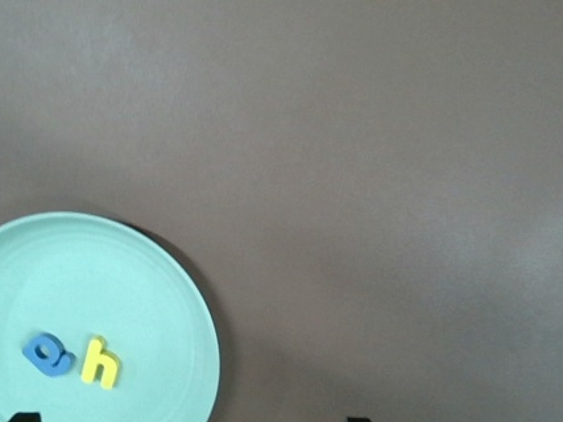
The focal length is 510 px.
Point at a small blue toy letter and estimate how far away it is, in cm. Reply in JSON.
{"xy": [44, 351], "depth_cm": 36.8}
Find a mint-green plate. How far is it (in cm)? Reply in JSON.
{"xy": [73, 276], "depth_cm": 35.6}
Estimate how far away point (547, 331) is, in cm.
34.7
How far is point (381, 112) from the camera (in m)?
0.330
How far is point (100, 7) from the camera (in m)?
0.330
